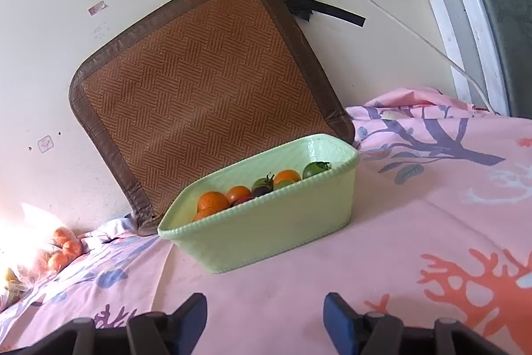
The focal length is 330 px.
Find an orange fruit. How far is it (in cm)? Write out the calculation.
Location: (216, 200)
Opposite edges: (198, 200), (229, 202)
Size in pixels = sqrt((229 - 198)^2 + (202 - 200)^2) = 31 px
Physical size ≈ 3.2 cm
Distance from the camera = focal length * physical size / size in pixels = 330 * 3.2 / 31 = 34.1 cm
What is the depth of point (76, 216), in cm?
55.9
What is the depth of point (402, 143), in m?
0.377
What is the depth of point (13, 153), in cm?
49.6
